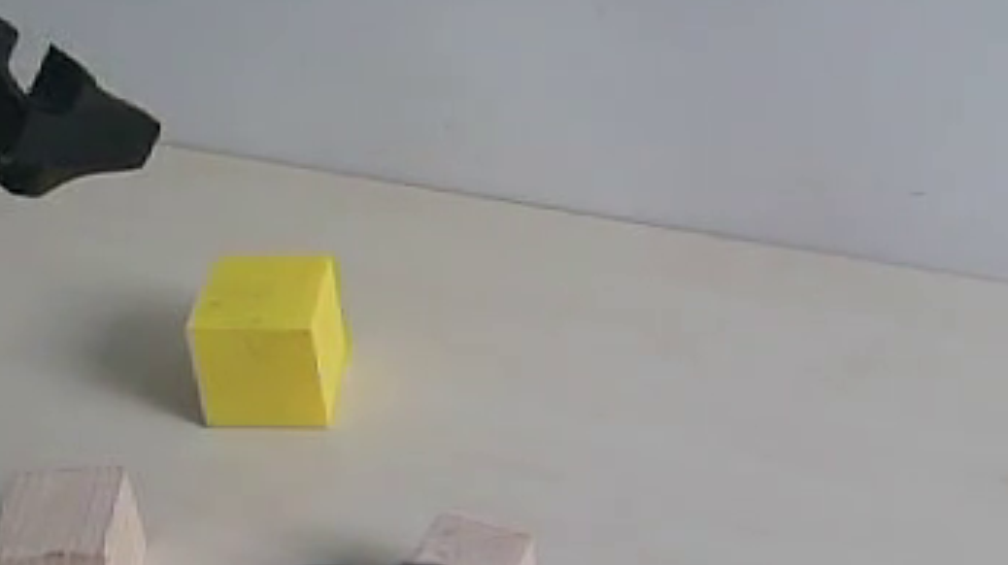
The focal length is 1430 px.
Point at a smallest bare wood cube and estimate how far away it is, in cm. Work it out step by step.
Location: (71, 534)
Opposite edges: (4, 508), (145, 554)
Size in pixels = √((145 − 4)² + (554 − 508)²) = 148 px
Actual size ≈ 6.2 cm
Distance from the camera = focal length × actual size / size in pixels = 1430 × 6.2 / 148 = 59.9 cm
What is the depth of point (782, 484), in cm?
61.1
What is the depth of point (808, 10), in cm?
66.0
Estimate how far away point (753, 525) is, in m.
0.594
